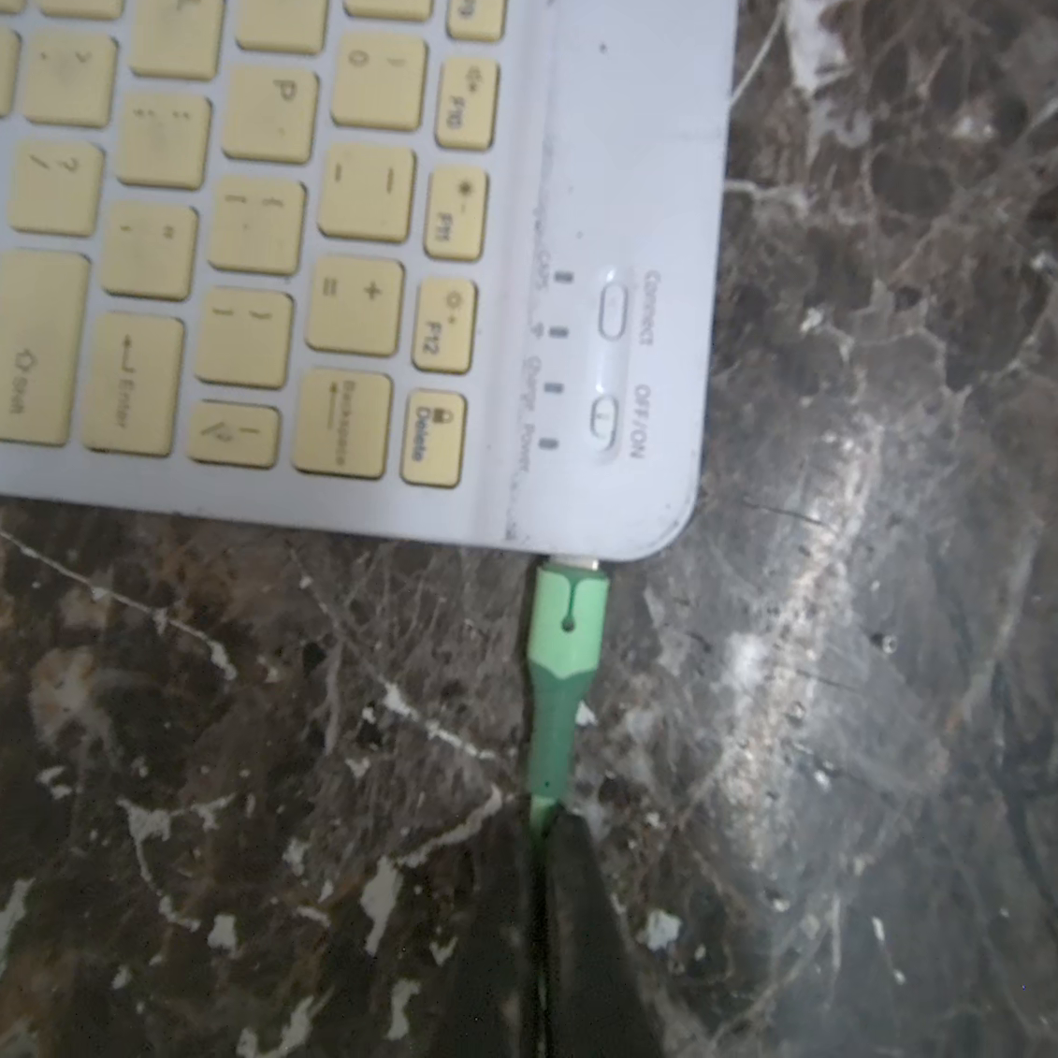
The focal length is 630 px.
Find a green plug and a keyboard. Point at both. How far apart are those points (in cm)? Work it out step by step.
Green plug: pixel (572, 587), depth ≈ 9.5 cm
Keyboard: pixel (254, 225), depth ≈ 9.8 cm
Offset across the image ≈ 7.2 cm
Depth offset = 9.8 - 9.5 = 0.3 cm
Straight-line distance = √(offset across the image² + depth offset²) = √(7.2² + 0.3²) = 7.2 cm
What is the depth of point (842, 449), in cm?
10.0
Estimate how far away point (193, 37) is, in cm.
10.0
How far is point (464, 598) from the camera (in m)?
0.101
